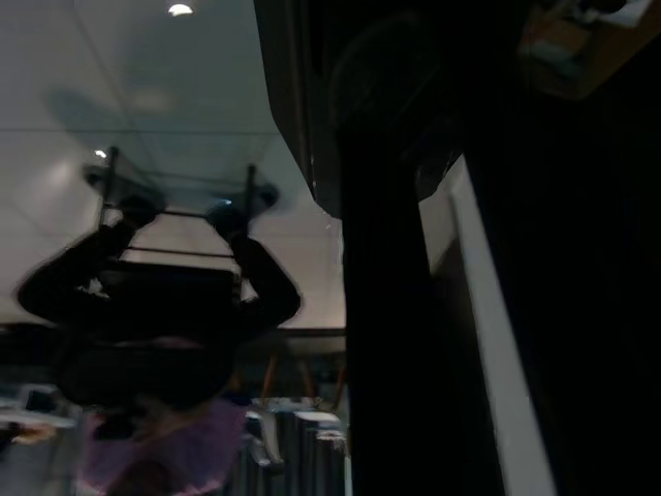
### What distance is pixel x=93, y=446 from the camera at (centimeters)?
~83.5 cm

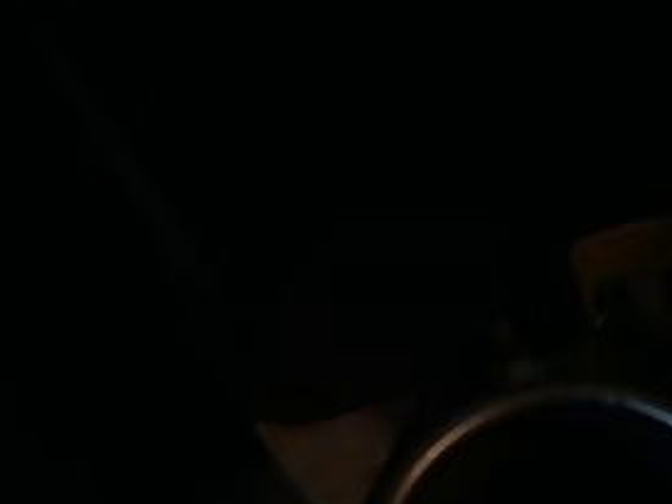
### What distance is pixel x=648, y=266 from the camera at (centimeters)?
~56.6 cm

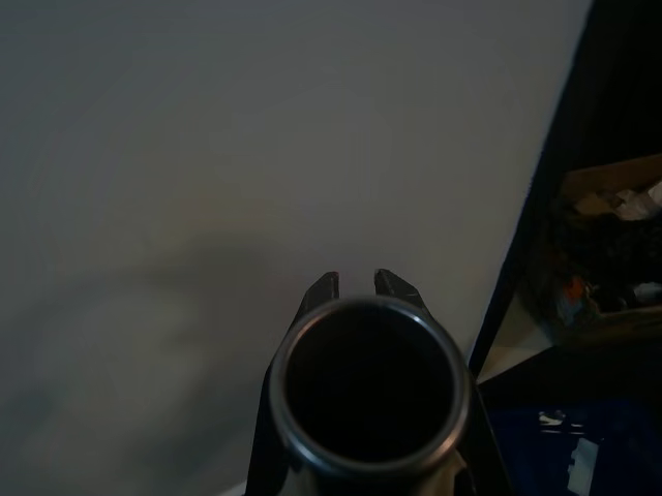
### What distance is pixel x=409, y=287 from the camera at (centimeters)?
~9.2 cm

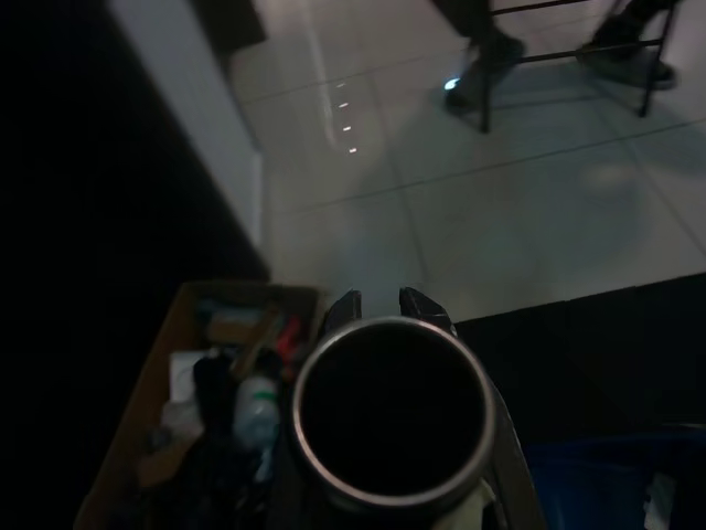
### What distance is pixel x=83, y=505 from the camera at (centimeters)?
~47.9 cm

